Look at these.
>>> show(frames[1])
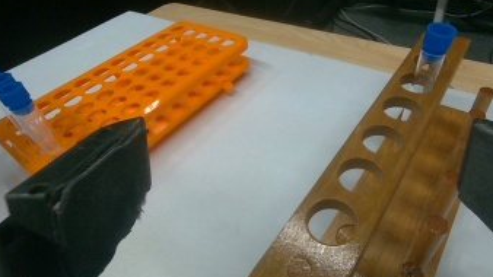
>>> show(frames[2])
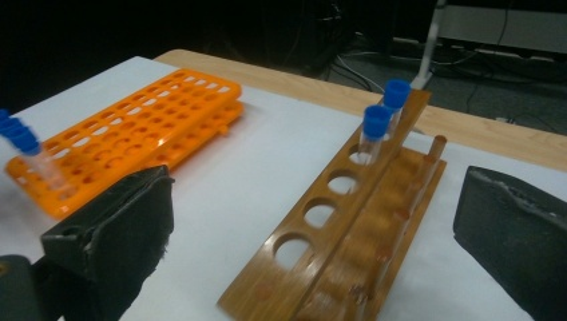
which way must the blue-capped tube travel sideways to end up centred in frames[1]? right
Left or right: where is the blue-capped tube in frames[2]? right
